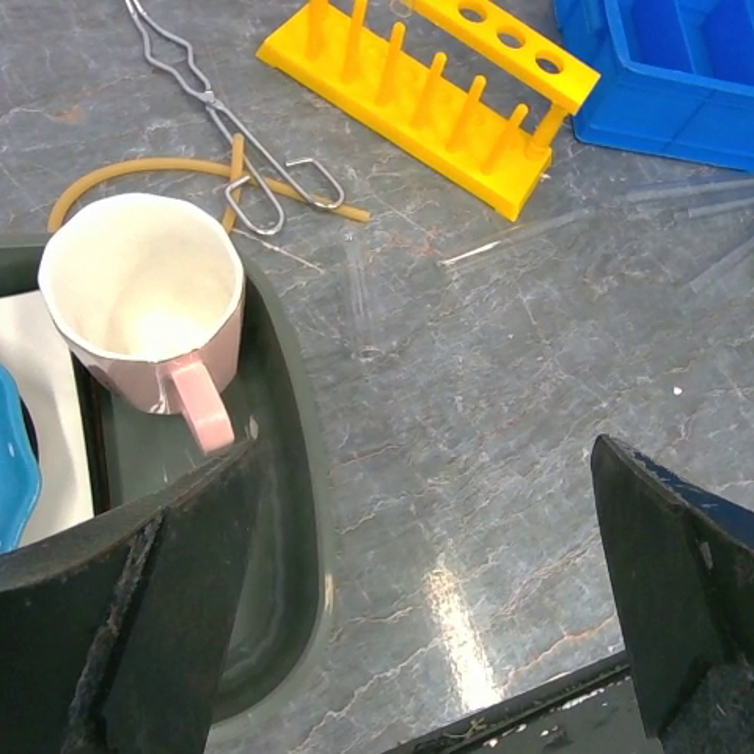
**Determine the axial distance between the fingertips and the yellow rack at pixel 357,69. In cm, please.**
~40.2 cm

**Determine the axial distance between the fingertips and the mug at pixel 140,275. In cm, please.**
~16.7 cm

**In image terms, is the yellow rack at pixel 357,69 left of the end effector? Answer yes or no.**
yes

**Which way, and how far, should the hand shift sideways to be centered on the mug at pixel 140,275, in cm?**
left: 15.3 cm

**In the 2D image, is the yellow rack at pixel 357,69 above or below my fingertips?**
above

